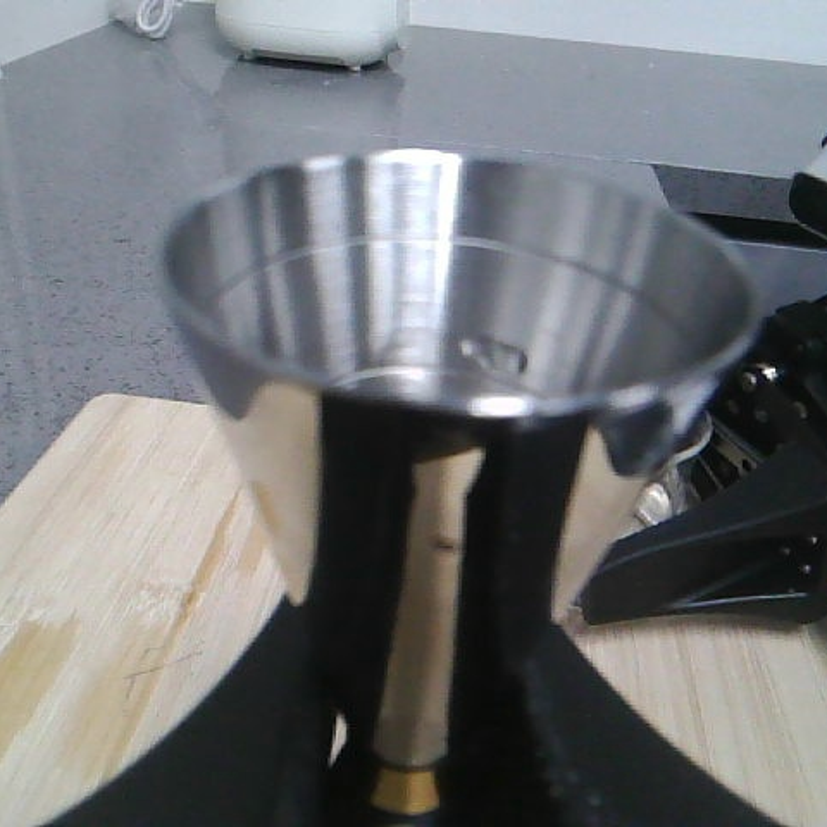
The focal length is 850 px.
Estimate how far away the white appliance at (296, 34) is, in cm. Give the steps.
Physical span ≈ 19.1 cm
Edge pixels: (224, 34), (397, 34)
Span in pixels = 397 − 224 = 173 px
Depth = focal length × physical span ÷ span in pixels = 850 × 19.1 ÷ 173 = 93.8 cm
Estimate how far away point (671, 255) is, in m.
0.10
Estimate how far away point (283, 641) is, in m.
0.08
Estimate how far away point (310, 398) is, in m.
0.06
